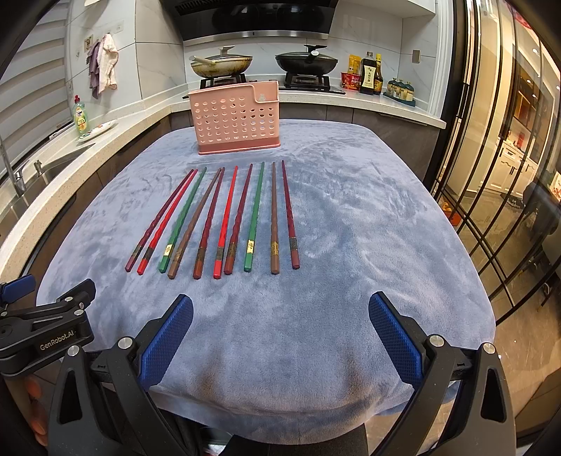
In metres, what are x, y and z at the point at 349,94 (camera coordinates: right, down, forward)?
(0.320, -0.672, 0.842)

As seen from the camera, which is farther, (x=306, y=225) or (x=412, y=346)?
(x=306, y=225)

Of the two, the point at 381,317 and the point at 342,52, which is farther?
the point at 342,52

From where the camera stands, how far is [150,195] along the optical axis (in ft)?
1.086

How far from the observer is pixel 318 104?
777 millimetres

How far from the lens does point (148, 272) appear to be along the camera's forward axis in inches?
8.60

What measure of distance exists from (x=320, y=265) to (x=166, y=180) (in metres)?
0.325

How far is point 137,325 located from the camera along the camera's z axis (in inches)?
6.71

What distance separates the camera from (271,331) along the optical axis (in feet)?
0.577

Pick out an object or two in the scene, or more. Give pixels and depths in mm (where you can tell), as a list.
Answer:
- glass partition (498, 158)
- holder (235, 119): 392 mm

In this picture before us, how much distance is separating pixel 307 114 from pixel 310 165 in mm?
576

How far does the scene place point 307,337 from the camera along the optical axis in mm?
171

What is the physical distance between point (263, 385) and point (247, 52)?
60.51 inches

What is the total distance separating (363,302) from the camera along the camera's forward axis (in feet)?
0.631

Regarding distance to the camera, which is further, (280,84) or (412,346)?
(280,84)

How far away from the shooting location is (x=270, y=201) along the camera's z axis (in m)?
0.307

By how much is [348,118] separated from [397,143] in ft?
0.962

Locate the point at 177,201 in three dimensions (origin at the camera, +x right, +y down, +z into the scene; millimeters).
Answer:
(-164, -53, 310)
